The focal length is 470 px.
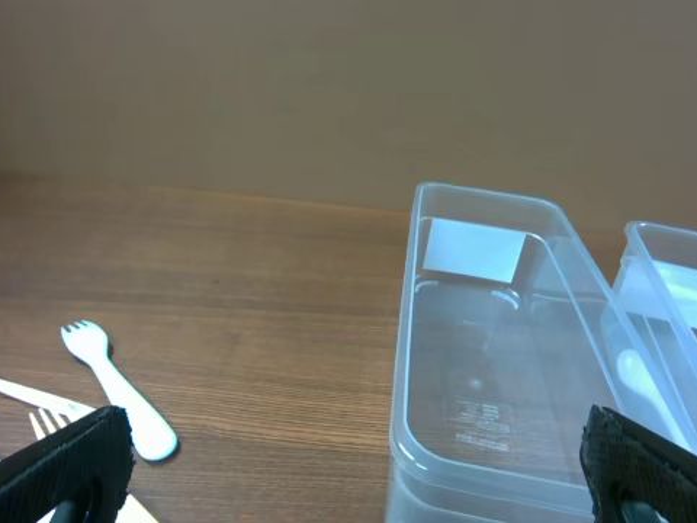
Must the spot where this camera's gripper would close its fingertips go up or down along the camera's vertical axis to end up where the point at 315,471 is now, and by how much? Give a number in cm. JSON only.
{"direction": "down", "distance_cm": 9.0}

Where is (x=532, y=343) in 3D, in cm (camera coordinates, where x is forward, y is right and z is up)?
(40.0, 15.8, -7.1)

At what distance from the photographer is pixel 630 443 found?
0.253 feet

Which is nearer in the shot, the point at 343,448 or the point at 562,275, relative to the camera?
the point at 343,448

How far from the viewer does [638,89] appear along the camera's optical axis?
1.756 feet

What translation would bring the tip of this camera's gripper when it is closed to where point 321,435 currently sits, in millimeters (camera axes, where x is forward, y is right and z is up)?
(206, -18, -77)

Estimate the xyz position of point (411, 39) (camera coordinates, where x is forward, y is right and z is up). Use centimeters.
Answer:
(52.4, 7.1, 24.8)

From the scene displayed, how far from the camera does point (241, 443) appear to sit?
0.290 m

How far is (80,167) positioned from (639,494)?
2.274 ft

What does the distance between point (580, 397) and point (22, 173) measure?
68.9cm

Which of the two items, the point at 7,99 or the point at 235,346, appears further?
the point at 7,99

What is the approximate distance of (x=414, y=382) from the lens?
347 mm

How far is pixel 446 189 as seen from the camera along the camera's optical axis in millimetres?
434

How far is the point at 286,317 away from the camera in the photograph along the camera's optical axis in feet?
1.325

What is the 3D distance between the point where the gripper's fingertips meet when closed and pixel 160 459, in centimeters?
22.7

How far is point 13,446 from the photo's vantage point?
0.900 feet

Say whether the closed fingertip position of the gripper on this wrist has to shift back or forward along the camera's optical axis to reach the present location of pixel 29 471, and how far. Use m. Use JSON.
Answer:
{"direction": "back", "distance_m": 0.027}

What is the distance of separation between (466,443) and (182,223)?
38.8 cm

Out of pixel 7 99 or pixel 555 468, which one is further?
pixel 7 99

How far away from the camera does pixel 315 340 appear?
380 millimetres

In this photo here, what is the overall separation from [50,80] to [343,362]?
0.502m

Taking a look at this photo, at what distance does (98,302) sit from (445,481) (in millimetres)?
333

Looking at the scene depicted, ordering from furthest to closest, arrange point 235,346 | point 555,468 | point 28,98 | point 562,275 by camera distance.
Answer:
point 28,98 → point 562,275 → point 235,346 → point 555,468

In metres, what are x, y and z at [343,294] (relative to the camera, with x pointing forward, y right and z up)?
(0.443, -0.004, -0.031)

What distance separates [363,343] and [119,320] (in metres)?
0.197

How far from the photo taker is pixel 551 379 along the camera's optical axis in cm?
36.4

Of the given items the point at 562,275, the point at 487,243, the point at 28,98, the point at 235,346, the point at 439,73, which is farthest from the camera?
the point at 28,98
